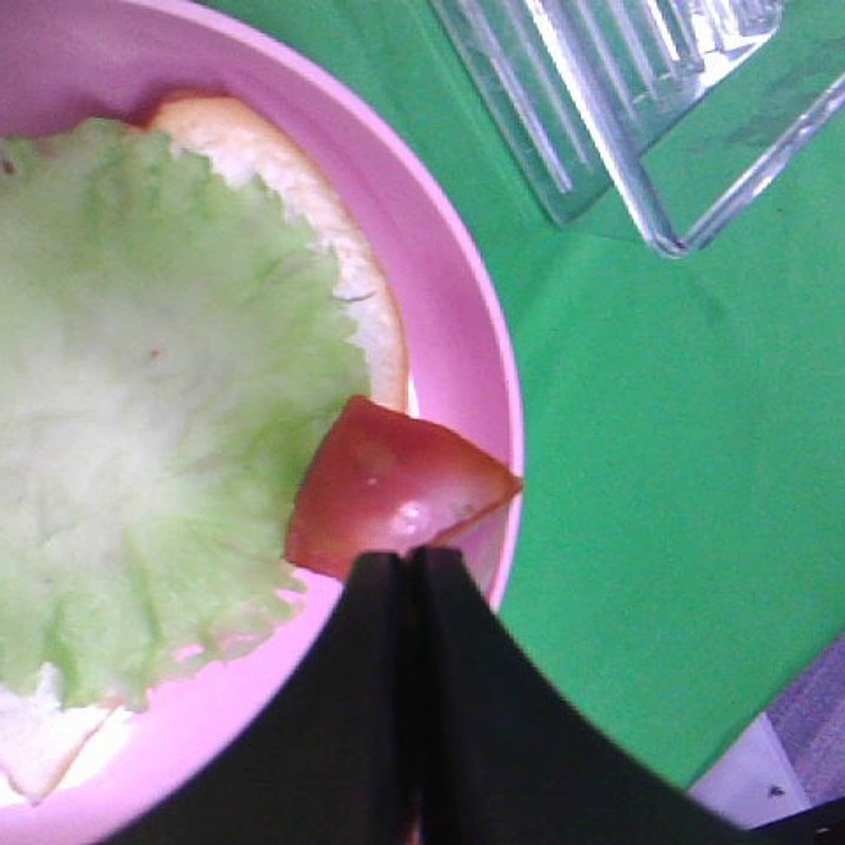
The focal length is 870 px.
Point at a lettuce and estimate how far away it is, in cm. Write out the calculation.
Position in the image: (73, 407)
Opposite edges: (107, 120), (107, 706)
Span in pixels = 706 - 120 = 586 px
Physical span ≈ 12.1 cm
Distance from the camera = focal length · physical span / span in pixels = 870 · 12.1 / 586 = 18.0 cm
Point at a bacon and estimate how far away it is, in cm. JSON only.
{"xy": [388, 486], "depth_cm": 17.1}
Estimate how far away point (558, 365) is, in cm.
26.8
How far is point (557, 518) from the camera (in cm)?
27.7
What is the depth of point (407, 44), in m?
0.228
